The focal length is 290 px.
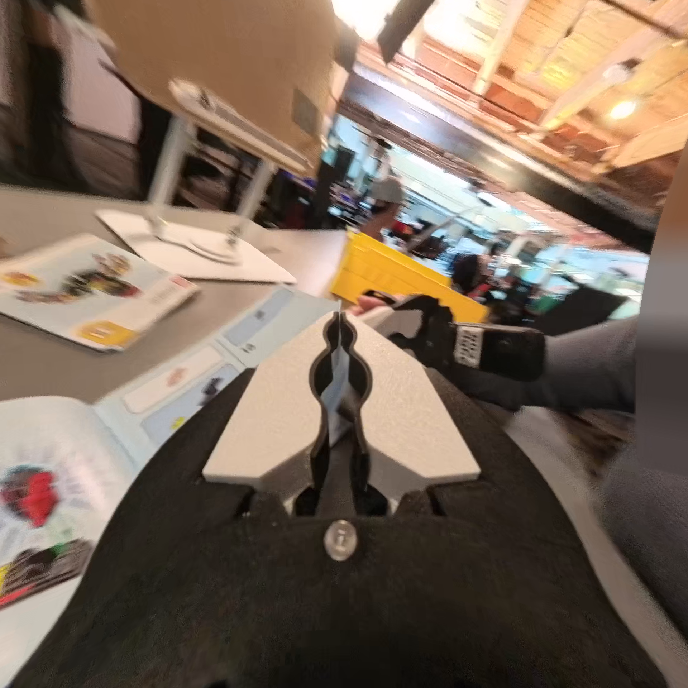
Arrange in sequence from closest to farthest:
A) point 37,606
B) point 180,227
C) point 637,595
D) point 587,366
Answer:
point 37,606 < point 637,595 < point 587,366 < point 180,227

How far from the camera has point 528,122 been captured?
4.786m

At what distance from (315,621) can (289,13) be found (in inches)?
21.37

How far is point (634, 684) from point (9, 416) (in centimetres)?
20.1

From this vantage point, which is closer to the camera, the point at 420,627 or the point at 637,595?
the point at 420,627

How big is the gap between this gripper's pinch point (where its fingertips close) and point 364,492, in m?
0.121

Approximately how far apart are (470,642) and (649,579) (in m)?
0.350

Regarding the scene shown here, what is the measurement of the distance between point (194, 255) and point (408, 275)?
333mm

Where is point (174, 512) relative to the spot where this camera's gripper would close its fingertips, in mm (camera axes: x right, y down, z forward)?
(-34, 49, -95)

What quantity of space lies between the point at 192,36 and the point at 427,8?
671 millimetres

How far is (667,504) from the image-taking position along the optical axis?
24.2 centimetres

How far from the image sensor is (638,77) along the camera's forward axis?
11.131 feet

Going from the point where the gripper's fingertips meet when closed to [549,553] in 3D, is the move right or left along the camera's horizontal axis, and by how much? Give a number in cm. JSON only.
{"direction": "right", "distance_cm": 3.7}

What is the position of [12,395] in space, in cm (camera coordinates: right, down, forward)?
(-16.7, 2.6, 14.5)

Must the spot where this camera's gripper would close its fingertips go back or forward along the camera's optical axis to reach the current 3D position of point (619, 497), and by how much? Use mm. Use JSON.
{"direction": "forward", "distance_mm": 132}

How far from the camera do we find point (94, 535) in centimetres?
10.2

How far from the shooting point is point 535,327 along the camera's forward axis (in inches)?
52.47

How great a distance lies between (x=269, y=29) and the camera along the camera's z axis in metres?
0.332

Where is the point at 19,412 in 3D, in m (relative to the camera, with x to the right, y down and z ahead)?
(-0.142, 0.030, 0.127)

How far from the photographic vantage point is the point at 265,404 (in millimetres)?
83

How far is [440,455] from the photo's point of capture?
0.069 m

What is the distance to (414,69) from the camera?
194.48 inches

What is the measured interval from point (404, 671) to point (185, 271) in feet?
1.229

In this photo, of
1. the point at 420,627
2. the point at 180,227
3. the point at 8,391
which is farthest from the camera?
the point at 180,227

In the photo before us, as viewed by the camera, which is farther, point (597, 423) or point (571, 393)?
point (597, 423)

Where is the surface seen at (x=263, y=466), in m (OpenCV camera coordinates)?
(-0.018, 0.028, 0.066)

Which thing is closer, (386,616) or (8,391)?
(386,616)
